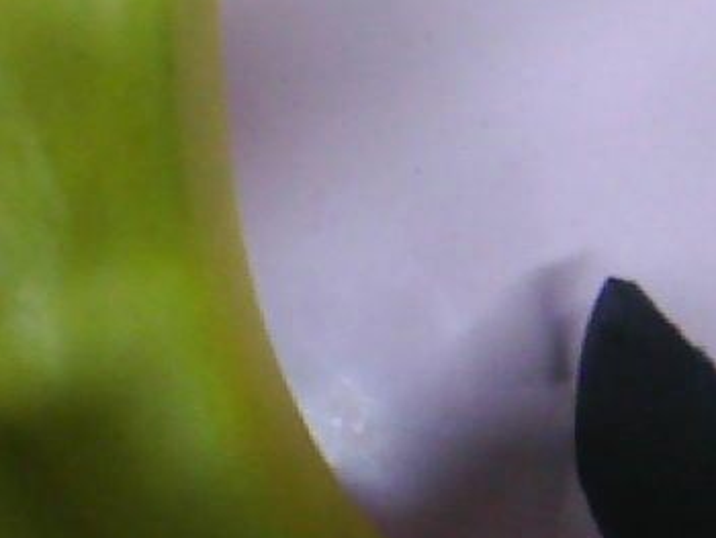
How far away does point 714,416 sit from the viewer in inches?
3.53

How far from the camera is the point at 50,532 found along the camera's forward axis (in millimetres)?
92

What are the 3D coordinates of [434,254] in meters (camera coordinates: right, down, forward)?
(0.011, -0.002, 0.142)

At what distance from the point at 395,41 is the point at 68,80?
0.232ft

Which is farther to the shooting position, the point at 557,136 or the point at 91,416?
the point at 557,136

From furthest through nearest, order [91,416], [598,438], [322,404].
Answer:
[322,404]
[598,438]
[91,416]

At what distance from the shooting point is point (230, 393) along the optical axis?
95 millimetres

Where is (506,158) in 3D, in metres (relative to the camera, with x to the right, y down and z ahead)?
(0.021, -0.016, 0.145)

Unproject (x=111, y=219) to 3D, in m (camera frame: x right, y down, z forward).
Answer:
(-0.022, -0.004, 0.088)

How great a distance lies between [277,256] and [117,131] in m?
0.053

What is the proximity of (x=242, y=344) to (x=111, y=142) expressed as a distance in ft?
0.080

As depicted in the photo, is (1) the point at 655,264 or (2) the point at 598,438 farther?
(1) the point at 655,264

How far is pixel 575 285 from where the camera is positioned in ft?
0.479

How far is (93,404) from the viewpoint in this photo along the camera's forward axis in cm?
8.9

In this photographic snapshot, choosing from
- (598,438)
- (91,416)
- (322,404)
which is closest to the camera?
(91,416)

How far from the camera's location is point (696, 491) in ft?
0.303

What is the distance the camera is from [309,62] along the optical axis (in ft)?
0.458

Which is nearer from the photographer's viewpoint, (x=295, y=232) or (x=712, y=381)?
(x=712, y=381)

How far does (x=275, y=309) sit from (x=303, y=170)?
0.020m

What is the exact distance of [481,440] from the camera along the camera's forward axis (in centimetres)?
14.1

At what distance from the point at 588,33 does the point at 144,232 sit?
0.085 metres

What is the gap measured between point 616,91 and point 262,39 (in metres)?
0.052

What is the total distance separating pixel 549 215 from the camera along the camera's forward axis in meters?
0.146
